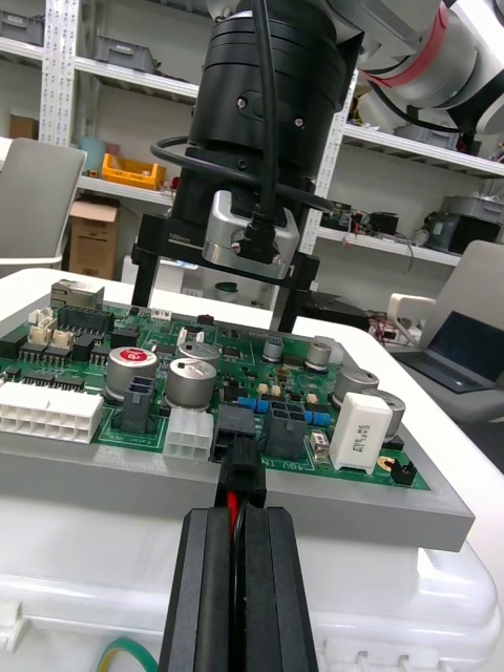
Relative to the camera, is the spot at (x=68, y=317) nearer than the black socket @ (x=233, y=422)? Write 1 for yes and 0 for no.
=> 0
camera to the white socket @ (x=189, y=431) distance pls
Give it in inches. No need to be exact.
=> It's about 5 in away.
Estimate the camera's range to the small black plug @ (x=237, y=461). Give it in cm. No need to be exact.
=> I'd estimate 11 cm.
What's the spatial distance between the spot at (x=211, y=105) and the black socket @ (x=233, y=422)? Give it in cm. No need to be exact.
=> About 20 cm apart.
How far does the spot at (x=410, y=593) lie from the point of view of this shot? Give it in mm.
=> Somewhere near 143 mm.
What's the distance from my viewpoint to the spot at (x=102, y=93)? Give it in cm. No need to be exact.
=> I'd say 234 cm.
